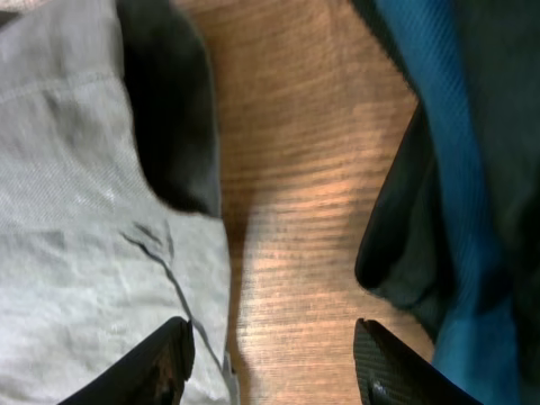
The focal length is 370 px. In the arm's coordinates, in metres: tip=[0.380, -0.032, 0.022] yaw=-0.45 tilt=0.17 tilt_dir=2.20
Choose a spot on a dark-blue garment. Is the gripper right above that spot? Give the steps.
Dark-blue garment: at (457, 168)
Where the gripper would land: (288, 271)
Gap right in the picture ≈ 0.041 m
Gap up in the picture ≈ 0.043 m
Picture right, in the arm's axes = (cos(yaw), sin(yaw)) = (cos(-0.45), sin(-0.45)) = (0.900, -0.435)
Picture up, in the arm's axes = (-sin(yaw), cos(yaw)) = (0.435, 0.900)
Move = gap right · picture right + gap up · picture up = 0.041 · (0.900, -0.435) + 0.043 · (0.435, 0.900) = (0.056, 0.021) m
Target = tip + move = (0.380, -0.032) + (0.056, 0.021) = (0.436, -0.011) m
Distance to move = √(0.056² + 0.021²) = 0.060 m
Lined up (within 0.02 m)? 0.060 ≥ 0.02, so no
